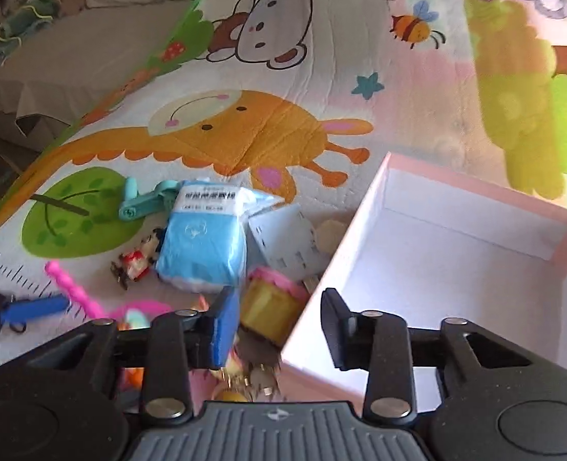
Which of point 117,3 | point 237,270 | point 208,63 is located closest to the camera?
point 237,270

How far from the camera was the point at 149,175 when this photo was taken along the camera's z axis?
1.352ft

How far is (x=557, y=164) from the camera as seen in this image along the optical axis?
0.338m

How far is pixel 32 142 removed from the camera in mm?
1215

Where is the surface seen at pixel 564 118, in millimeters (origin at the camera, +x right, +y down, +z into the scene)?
(323, -121, 334)

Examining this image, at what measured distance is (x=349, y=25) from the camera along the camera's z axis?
1.682 ft

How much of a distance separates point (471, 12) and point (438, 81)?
113 mm

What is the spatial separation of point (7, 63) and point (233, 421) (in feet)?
5.268

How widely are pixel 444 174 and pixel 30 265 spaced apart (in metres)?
0.411

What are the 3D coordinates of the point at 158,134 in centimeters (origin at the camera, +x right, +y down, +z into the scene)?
(-16.2, -12.2, 46.5)

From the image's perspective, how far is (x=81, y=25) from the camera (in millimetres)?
1188

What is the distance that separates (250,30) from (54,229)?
0.514m

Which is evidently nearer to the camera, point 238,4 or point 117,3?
point 238,4

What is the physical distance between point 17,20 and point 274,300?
1714 millimetres

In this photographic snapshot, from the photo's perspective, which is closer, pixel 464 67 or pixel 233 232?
pixel 233 232

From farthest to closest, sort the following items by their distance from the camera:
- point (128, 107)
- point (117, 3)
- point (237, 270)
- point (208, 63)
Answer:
point (117, 3) → point (208, 63) → point (128, 107) → point (237, 270)

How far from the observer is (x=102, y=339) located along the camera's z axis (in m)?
0.079

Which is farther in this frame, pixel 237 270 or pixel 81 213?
pixel 81 213

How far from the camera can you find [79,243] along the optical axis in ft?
1.164

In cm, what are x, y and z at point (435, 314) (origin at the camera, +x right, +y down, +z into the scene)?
(12.1, 6.9, 28.3)

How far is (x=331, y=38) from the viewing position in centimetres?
53.8

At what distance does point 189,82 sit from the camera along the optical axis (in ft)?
1.945

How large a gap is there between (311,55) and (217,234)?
15.77 inches
